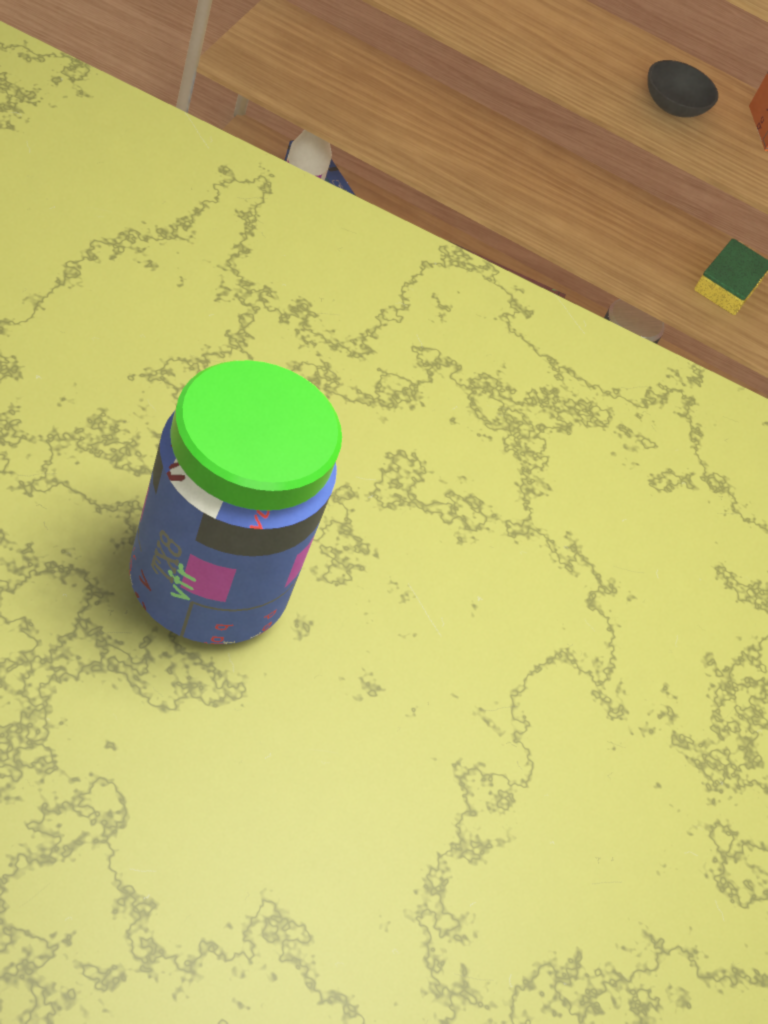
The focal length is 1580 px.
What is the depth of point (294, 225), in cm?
75.5
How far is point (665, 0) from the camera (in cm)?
265.8
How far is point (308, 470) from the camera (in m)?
0.532
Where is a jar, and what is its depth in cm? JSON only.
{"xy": [234, 501], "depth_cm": 53.0}
